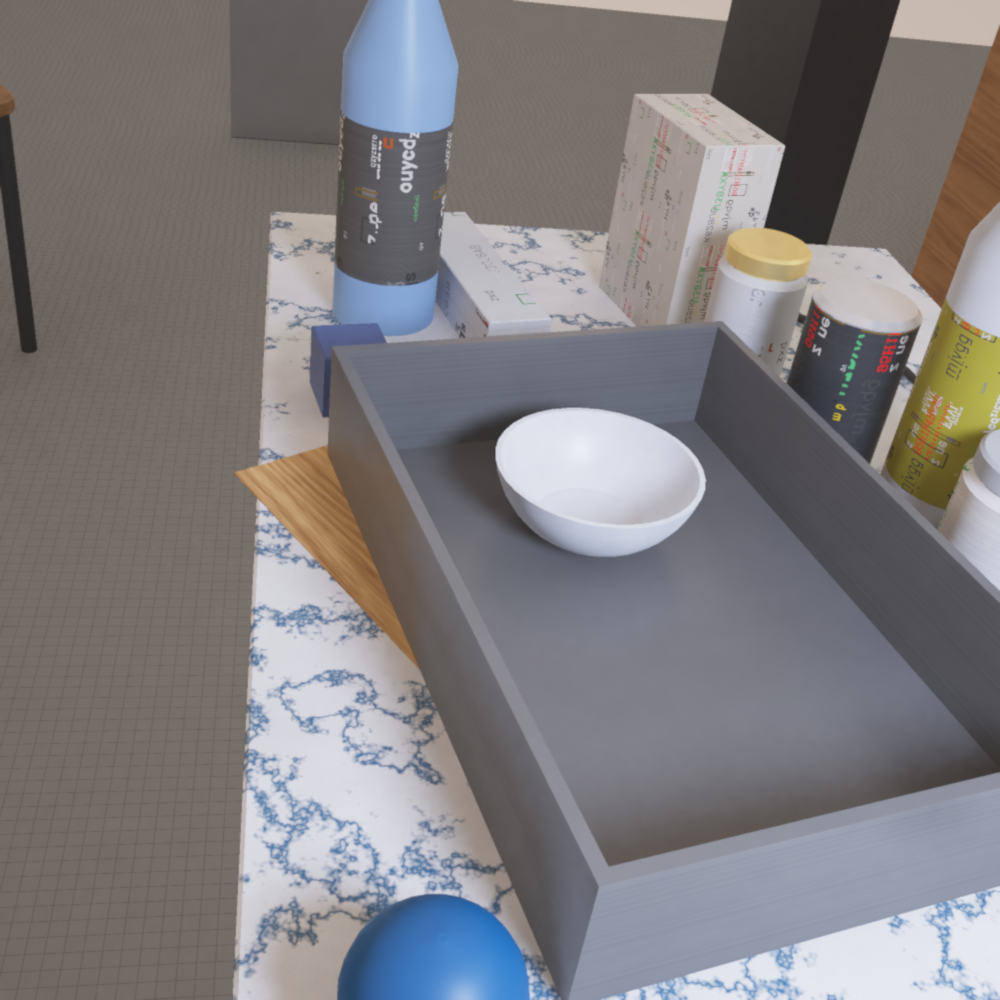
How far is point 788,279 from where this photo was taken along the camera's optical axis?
0.78 metres

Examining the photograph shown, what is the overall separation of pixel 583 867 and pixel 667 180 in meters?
0.57

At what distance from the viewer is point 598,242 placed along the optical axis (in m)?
1.05

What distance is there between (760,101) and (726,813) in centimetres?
142.6

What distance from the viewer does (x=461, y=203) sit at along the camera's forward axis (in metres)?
2.98

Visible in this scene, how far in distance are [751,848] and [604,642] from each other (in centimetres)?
19.9

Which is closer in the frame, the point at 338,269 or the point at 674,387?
the point at 674,387

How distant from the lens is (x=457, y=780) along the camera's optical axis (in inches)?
20.97

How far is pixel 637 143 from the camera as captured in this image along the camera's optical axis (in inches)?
34.89

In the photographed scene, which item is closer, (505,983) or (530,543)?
(505,983)

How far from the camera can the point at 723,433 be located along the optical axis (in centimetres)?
77.6

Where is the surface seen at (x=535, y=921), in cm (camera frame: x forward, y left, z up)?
(46.8, -1.4, -16.6)

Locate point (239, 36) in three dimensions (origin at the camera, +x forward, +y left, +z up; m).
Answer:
(3.008, 0.661, 1.175)

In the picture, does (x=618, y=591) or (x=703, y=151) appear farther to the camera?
(x=703, y=151)

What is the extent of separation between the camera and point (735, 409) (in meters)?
0.76

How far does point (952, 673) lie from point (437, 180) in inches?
18.12

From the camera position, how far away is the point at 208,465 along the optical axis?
6.363ft
